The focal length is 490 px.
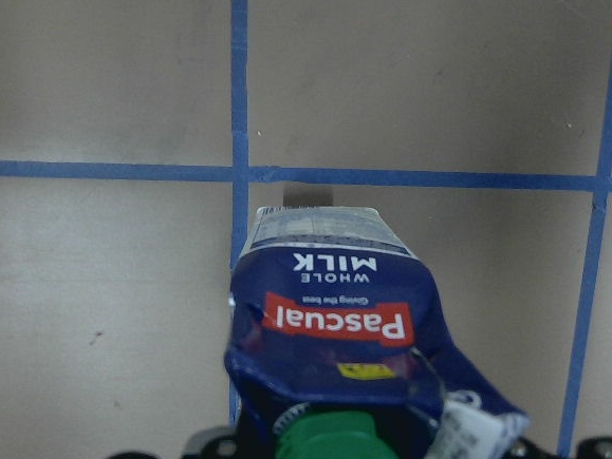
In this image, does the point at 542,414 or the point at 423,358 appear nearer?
the point at 423,358

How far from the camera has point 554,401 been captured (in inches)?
13.96

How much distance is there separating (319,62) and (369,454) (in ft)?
0.80

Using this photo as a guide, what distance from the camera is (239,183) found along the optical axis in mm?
314

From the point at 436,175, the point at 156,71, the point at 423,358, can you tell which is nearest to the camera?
the point at 423,358

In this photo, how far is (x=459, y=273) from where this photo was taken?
0.33 metres

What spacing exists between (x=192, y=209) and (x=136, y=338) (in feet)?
0.32

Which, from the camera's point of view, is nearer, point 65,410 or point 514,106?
point 514,106

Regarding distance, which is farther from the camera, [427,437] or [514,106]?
[514,106]

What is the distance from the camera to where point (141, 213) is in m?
0.32

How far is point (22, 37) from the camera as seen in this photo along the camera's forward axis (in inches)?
11.44

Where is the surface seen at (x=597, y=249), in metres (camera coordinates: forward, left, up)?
(0.332, -0.199, -0.014)

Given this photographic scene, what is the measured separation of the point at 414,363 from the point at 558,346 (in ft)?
0.86

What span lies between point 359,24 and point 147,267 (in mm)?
206

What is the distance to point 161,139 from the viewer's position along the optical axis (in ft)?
1.00

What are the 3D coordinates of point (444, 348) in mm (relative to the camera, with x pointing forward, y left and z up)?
(145, -41, -35)

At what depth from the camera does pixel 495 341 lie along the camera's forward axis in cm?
34.3

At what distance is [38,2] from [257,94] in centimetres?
14.0

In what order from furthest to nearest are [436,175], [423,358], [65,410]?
[65,410] > [436,175] > [423,358]

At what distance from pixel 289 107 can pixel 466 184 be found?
12.6 cm

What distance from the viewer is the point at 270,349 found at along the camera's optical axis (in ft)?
0.44

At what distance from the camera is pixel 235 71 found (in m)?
0.30

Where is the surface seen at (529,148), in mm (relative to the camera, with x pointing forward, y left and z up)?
(316, -145, 53)
